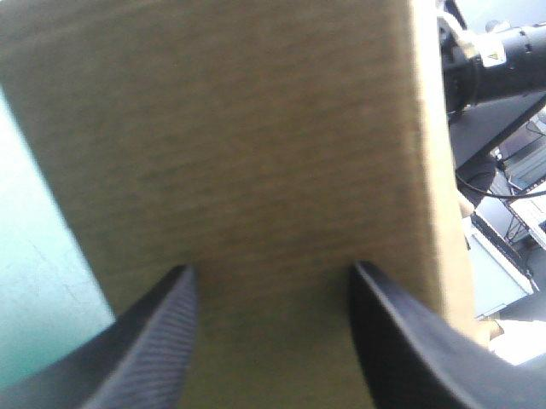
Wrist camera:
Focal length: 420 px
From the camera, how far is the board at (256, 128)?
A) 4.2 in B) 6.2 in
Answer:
A) 4.2 in
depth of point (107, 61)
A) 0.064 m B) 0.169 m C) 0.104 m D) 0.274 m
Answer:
C) 0.104 m
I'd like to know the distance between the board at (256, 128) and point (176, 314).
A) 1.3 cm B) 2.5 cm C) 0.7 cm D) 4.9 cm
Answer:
D) 4.9 cm
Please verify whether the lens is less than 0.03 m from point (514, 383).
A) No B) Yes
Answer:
A) No
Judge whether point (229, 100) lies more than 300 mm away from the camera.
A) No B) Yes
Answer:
A) No
